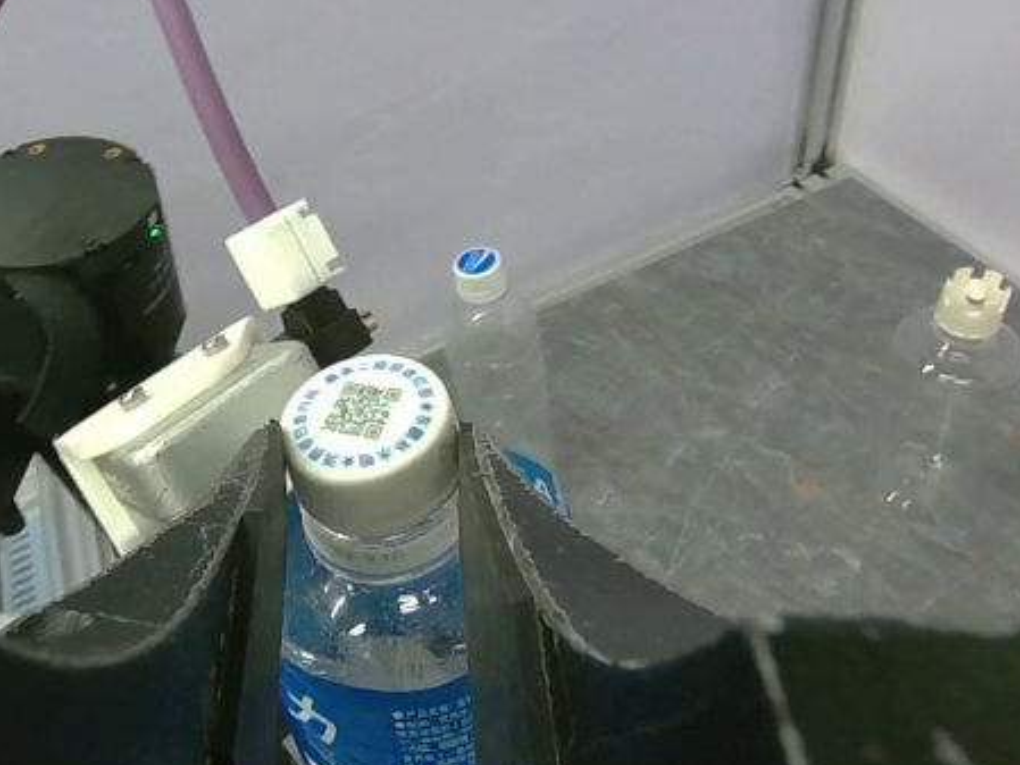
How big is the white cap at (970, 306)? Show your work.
True size ~ 3.5 cm
Edges: (961, 336), (981, 276)
Size in pixels = sqrt((981 - 961)**2 + (336 - 276)**2) = 63 px
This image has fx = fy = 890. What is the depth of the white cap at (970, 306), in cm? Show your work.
Distance = focal length * true size / size in pixels = 890 * 3.5 / 63 = 49.4 cm
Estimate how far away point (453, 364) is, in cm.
58.7
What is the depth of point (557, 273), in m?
0.893
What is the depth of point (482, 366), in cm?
57.7
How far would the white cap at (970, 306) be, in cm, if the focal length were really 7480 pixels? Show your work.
Distance = focal length * true size / size in pixels = 7480 * 3.5 / 63 = 415.6 cm
